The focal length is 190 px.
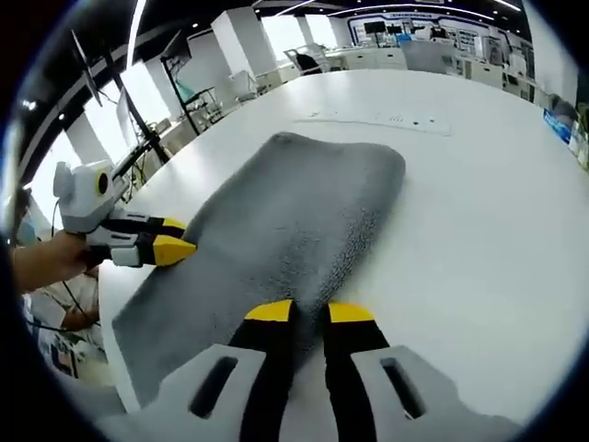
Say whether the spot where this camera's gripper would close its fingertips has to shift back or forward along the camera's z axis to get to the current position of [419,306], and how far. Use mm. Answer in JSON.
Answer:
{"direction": "back", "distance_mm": 23}

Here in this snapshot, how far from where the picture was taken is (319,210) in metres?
0.155

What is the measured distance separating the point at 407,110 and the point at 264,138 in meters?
0.280

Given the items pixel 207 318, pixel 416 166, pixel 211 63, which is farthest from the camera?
pixel 211 63

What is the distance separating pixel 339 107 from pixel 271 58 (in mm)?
4456

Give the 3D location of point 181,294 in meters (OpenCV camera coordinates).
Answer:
(-0.111, 0.071, 0.140)

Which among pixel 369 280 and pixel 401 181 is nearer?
pixel 369 280

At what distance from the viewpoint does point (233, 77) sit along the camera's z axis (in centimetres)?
258.8

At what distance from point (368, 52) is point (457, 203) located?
2.609 metres

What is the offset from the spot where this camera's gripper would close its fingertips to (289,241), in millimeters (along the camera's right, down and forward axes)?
(-23, -36, 18)

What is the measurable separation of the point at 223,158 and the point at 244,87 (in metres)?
3.034

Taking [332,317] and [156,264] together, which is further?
[156,264]

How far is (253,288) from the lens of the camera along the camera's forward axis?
0.130 m

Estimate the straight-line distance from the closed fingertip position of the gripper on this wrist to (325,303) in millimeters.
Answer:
16

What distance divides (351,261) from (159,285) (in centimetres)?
18.6

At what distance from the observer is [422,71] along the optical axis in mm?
1293

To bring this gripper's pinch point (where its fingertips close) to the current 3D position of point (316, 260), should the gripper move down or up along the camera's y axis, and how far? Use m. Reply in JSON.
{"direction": "up", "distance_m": 0.025}

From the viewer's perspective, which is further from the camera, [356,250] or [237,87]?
[237,87]

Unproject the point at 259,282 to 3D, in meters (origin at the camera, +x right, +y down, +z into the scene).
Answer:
(-0.032, 0.048, 0.132)

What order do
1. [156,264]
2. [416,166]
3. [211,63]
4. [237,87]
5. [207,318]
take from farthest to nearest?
1. [211,63]
2. [237,87]
3. [416,166]
4. [156,264]
5. [207,318]

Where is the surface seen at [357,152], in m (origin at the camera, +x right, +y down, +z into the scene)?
(0.051, -0.062, 0.180)

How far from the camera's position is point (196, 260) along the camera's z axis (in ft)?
0.531

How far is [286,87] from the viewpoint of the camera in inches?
28.09

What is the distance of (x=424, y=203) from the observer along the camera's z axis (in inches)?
6.14

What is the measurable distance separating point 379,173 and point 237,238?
0.135m

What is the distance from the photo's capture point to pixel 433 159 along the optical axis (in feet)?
0.618

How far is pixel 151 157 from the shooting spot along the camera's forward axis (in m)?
1.459
